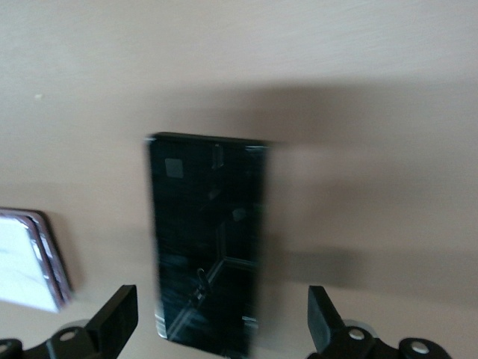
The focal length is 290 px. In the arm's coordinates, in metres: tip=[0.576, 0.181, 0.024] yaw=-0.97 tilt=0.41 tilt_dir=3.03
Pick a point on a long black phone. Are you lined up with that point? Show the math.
Long black phone: at (208, 242)
Going straight down, the gripper lands at: (228, 280)
Offset right in the image ≈ -0.010 m
Offset up in the image ≈ 0.025 m
Image right, in the arm's axes = (cos(yaw), sin(yaw)) = (cos(-0.97), sin(-0.97)) = (0.565, -0.825)
Image up, in the arm's axes = (-sin(yaw), cos(yaw)) = (0.825, 0.565)
Move = offset right × image right + offset up × image up = -0.010 × (0.565, -0.825) + 0.025 × (0.825, 0.565) = (0.015, 0.022) m
Goal = tip + move = (0.576, 0.181) + (0.015, 0.022) = (0.591, 0.203) m
Distance to move = √(0.015² + 0.022²) = 0.027 m
Lined up (within 0.02 m)? 0.027 ≥ 0.02, so no
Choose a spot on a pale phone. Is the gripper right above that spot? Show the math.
Pale phone: at (26, 262)
Going straight down, the gripper lands at: (228, 280)
Offset right in the image ≈ -0.170 m
Offset up in the image ≈ -0.022 m (measured in the arm's xy plane; from this camera angle, the point appears above the landing spot)
Image right, in the arm's axes = (cos(yaw), sin(yaw)) = (cos(-0.97), sin(-0.97)) = (0.565, -0.825)
Image up, in the arm's axes = (-sin(yaw), cos(yaw)) = (0.825, 0.565)
Move = offset right × image right + offset up × image up = -0.170 × (0.565, -0.825) + (-0.022) × (0.825, 0.565) = (-0.114, 0.128) m
Goal = tip + move = (0.576, 0.181) + (-0.114, 0.128) = (0.462, 0.309) m
Distance to move = √((-0.114)² + 0.128²) = 0.171 m
Lined up (within 0.02 m)? 0.171 ≥ 0.02, so no
